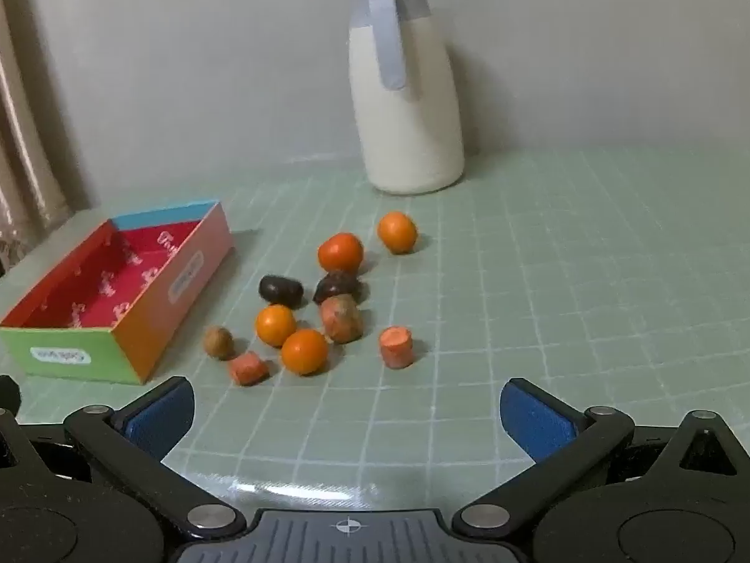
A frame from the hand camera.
object width the small orange at 305,349 (cm) ... 3
camera-nearest of the dark fruit at 278,289 and the small orange at 305,349 ... small orange
distance from camera to the cardboard box (cm) ... 32
